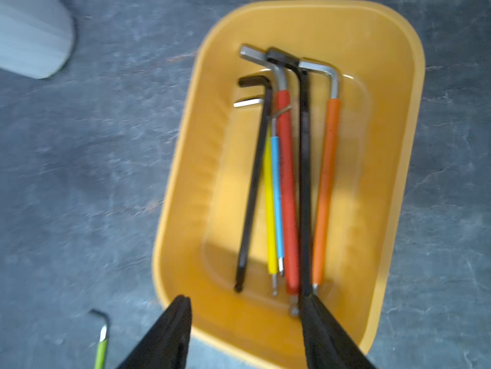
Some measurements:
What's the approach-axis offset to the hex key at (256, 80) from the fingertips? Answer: 17.0 cm.
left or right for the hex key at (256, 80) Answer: Right.
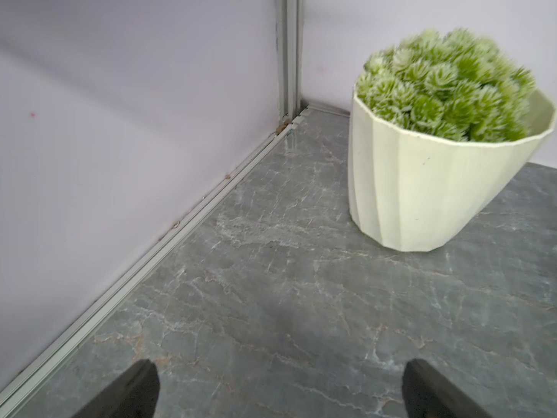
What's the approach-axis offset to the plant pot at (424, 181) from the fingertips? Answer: 10.9 cm.
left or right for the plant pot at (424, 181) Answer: Right.
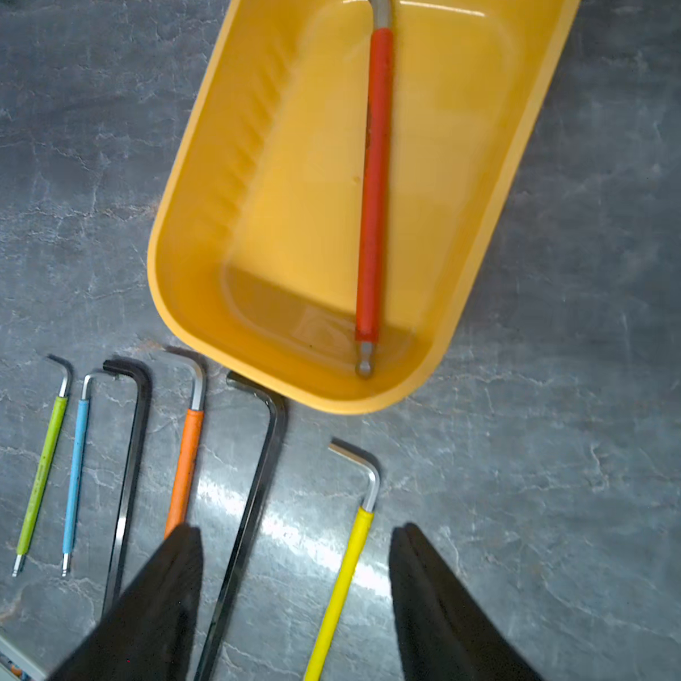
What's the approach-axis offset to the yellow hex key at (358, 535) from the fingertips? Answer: 9.1 cm.
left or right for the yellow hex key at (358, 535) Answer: Right.
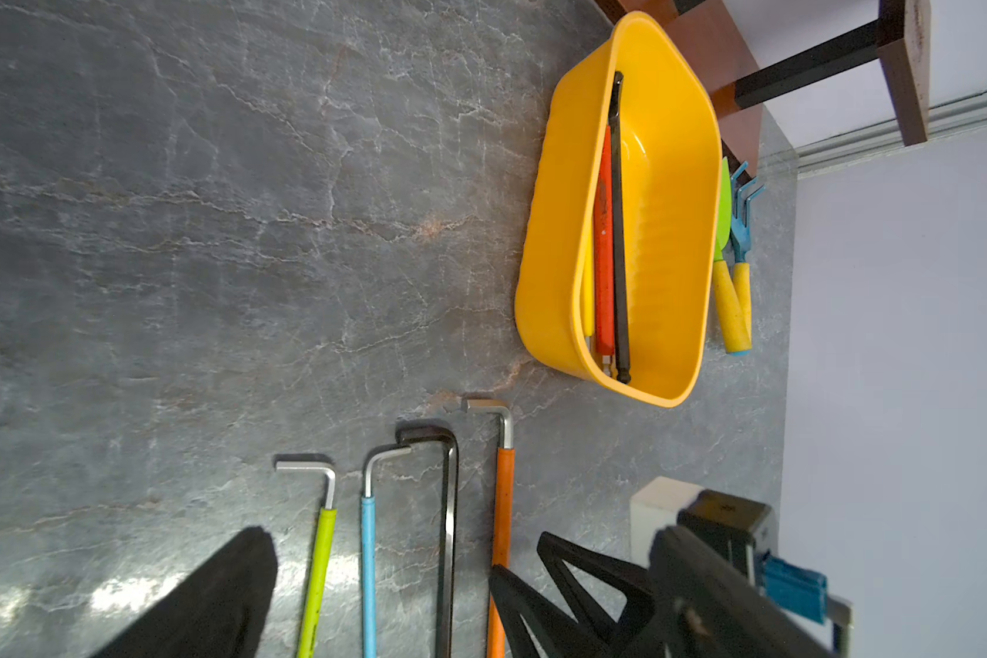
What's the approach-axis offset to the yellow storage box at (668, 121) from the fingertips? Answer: 31.7 cm.
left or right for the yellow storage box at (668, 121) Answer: Right.
